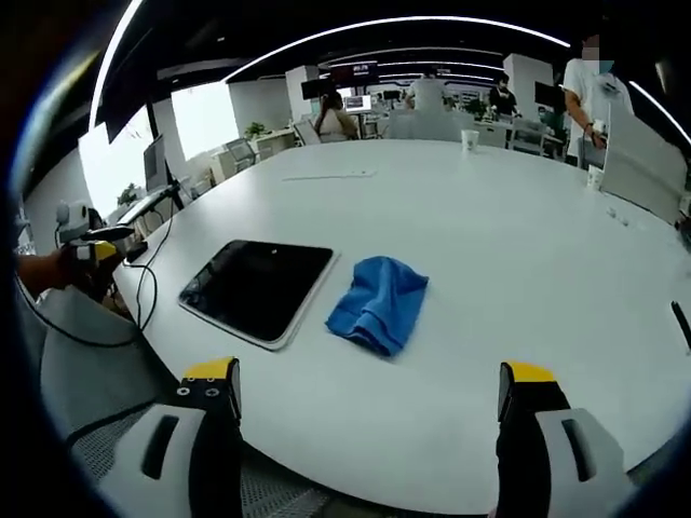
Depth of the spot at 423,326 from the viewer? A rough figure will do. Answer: ~0.20 m
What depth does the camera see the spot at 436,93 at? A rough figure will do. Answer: ~1.79 m
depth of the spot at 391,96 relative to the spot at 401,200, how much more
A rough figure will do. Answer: ~3.77 m
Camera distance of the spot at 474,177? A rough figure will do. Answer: ~0.51 m
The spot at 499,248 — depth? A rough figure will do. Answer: ~0.28 m
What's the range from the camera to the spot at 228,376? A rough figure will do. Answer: ~0.08 m
